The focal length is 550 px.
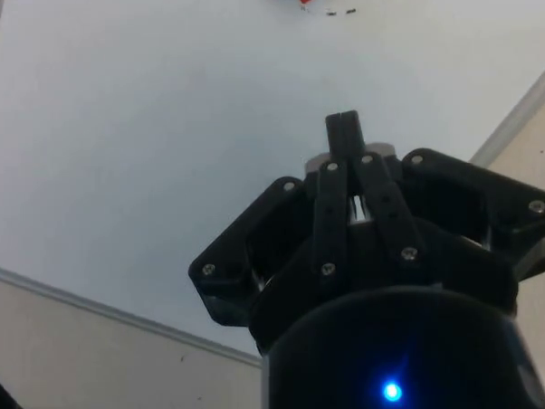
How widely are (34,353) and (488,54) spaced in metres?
0.54

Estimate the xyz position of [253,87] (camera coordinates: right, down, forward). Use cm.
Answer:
(-1.4, -8.9, 42.1)

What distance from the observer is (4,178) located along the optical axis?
0.48 metres

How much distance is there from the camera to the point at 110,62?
413mm

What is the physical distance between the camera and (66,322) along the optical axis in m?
0.58

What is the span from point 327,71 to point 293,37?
0.04 metres

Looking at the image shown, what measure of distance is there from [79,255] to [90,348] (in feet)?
0.45

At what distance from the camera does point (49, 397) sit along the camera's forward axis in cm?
66.3

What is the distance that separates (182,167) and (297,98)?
0.12m

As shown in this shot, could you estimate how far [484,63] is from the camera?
40.7 cm

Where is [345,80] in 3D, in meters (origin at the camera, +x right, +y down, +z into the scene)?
(0.055, -0.094, 0.416)

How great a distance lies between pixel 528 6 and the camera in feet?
1.25

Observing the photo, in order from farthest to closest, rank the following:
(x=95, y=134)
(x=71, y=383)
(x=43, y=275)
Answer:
(x=71, y=383) → (x=43, y=275) → (x=95, y=134)

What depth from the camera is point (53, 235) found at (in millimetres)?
512

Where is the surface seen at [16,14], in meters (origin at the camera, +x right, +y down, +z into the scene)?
(-0.179, -0.133, 0.394)

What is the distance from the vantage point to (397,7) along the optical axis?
385mm

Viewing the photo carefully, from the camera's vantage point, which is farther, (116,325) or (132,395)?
(132,395)

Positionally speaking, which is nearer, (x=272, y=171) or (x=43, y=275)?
(x=272, y=171)

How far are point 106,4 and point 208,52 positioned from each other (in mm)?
76

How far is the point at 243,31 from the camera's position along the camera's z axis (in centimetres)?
39.7

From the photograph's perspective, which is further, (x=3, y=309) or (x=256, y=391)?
(x=256, y=391)

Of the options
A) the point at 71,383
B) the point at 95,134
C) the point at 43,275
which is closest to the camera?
the point at 95,134

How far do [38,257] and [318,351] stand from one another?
0.48 m
